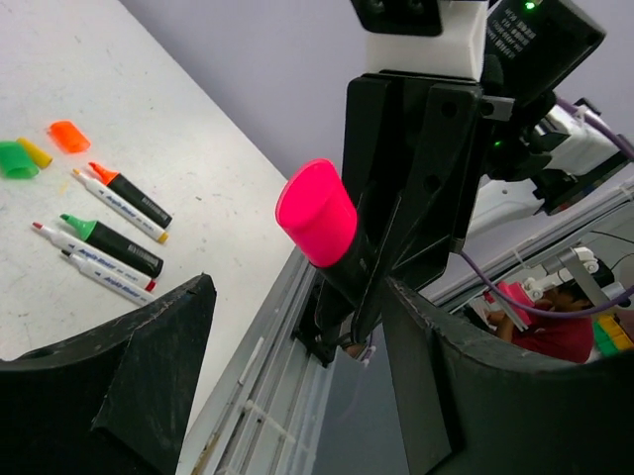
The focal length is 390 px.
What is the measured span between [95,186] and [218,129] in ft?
1.096

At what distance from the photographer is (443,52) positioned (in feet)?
0.601

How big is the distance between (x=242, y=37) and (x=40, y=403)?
2.564ft

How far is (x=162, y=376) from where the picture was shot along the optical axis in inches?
3.98

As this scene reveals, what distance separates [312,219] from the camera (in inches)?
4.71

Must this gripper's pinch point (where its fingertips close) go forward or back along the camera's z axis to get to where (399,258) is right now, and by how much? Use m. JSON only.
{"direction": "forward", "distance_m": 0.034}

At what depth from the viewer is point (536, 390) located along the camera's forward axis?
0.155 feet

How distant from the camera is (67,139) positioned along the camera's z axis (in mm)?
396

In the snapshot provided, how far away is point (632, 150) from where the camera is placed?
1.397 ft

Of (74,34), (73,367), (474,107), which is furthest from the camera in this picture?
(74,34)

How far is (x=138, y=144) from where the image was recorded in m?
0.491

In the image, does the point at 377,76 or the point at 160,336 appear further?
the point at 377,76

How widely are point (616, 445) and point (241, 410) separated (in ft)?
1.256

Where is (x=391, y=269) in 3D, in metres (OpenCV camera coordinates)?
(0.038, 0.013, 0.181)

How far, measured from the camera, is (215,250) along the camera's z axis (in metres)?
0.483

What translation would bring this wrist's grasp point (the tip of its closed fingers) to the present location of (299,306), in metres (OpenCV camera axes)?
(-0.009, 0.074, 0.394)

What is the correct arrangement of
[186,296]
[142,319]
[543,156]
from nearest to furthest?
1. [142,319]
2. [186,296]
3. [543,156]

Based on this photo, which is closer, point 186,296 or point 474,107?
point 186,296

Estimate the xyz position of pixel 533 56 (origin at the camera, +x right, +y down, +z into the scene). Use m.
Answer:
(0.125, -0.103, 0.215)

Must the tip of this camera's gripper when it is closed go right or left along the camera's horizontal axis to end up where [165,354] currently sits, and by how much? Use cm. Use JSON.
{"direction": "left", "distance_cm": 3.3}

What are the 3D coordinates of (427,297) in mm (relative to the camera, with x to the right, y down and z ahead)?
(258, 123, 852)

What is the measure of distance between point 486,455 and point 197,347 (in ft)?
0.313

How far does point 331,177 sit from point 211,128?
59.8 cm

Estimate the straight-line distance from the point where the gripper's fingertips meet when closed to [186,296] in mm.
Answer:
44

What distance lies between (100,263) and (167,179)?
181 mm

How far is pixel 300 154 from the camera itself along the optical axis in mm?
788

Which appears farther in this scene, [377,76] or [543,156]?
[543,156]
